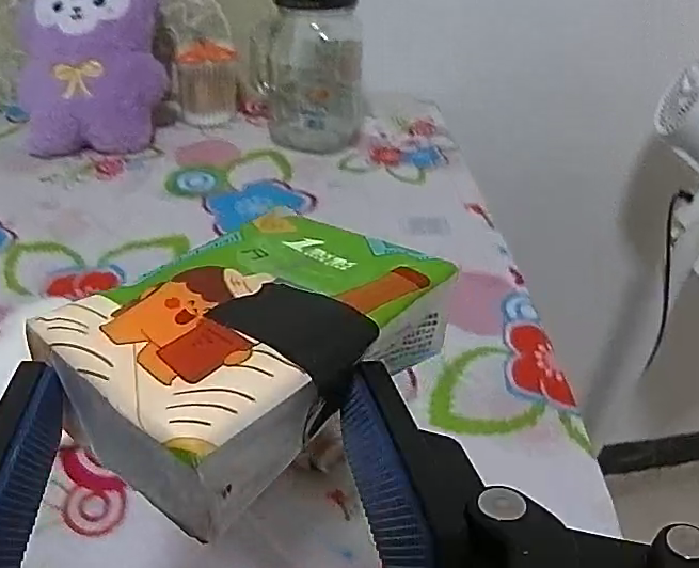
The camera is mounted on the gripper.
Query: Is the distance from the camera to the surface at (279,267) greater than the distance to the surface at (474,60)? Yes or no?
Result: No
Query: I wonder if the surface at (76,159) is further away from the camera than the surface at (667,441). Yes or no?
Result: No
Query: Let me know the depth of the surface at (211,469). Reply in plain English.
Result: Looks like 94 millimetres.
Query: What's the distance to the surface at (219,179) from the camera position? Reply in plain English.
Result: Its depth is about 517 millimetres.
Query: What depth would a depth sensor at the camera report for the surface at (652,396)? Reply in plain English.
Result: Depth: 1054 millimetres.
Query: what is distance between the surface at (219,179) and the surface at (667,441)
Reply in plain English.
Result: Estimated: 1047 millimetres.
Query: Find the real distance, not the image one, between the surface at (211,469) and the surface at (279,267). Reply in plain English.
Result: Around 46 millimetres.
